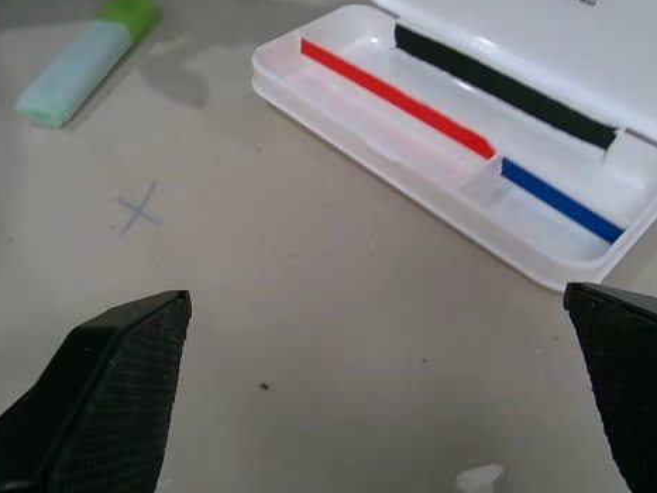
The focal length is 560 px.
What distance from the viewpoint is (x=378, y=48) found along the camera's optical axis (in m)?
0.306

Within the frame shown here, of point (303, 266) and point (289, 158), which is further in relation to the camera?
point (289, 158)

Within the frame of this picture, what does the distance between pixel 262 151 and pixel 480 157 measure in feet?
0.317

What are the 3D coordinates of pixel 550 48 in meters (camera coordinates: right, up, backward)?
(0.100, 0.089, -0.248)

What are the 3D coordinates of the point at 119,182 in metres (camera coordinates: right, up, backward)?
(-0.089, 0.027, -0.238)

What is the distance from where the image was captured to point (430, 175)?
221 mm

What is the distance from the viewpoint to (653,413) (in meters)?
0.073

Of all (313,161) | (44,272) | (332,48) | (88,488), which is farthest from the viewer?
(332,48)

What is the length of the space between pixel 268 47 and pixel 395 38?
0.071m

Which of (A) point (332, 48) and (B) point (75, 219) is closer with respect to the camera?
(B) point (75, 219)

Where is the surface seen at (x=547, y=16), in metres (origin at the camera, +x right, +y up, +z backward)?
(0.096, 0.101, -0.241)

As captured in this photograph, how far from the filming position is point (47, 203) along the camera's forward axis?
0.754 ft

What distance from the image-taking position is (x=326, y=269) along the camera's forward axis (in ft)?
0.678

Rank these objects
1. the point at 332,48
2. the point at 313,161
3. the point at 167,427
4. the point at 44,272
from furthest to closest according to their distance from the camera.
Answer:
1. the point at 332,48
2. the point at 313,161
3. the point at 44,272
4. the point at 167,427

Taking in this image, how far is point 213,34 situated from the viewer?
31.9 cm

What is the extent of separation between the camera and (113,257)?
210 mm

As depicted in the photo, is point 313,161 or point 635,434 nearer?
point 635,434

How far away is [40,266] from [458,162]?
0.174 m

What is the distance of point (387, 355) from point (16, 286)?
136mm

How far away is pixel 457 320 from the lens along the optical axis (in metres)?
0.191

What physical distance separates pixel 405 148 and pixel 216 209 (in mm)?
87

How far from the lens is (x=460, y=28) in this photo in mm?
276

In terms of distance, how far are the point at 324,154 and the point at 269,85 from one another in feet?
0.152
